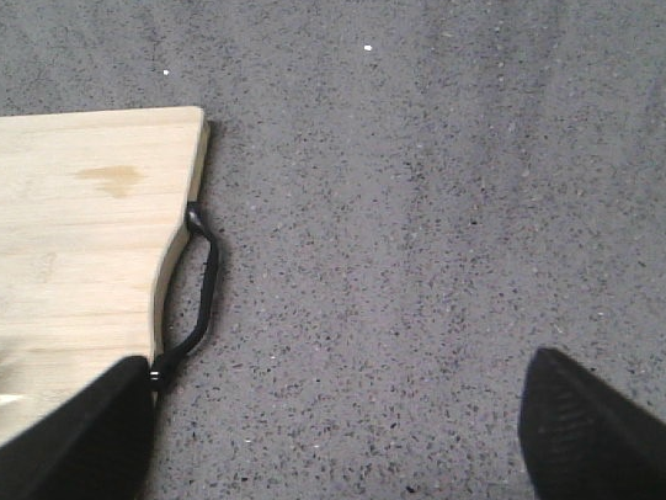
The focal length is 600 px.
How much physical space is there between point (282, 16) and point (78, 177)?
216 millimetres

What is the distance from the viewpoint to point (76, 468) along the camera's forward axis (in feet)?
0.274

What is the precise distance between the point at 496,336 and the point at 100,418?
0.239m

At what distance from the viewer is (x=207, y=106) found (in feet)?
1.397

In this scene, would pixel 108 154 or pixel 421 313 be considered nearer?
pixel 421 313

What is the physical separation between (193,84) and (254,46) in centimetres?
5.9

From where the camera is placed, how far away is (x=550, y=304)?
1.005 ft

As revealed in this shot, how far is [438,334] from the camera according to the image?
30.2cm

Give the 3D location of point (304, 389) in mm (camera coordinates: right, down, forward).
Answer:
(-13, 67, 292)

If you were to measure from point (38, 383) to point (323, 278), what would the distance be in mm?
146

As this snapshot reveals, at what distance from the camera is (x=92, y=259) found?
0.332 m

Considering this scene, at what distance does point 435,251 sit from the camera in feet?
1.092

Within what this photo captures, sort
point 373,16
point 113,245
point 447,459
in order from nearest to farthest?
1. point 447,459
2. point 113,245
3. point 373,16

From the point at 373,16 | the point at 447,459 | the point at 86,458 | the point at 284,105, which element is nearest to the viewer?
the point at 86,458

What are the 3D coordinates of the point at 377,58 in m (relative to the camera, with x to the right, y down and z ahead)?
(0.033, -0.141, 0.441)

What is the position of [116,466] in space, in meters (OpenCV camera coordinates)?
(-0.033, 0.033, 0.095)

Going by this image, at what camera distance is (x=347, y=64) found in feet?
1.442

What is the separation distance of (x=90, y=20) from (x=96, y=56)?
0.053 m

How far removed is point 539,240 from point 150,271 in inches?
8.31

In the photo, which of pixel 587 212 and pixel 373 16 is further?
pixel 373 16

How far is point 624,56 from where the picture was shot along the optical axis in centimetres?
41.7

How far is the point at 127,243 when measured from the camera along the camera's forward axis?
33.6 cm

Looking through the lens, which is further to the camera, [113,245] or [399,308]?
[113,245]
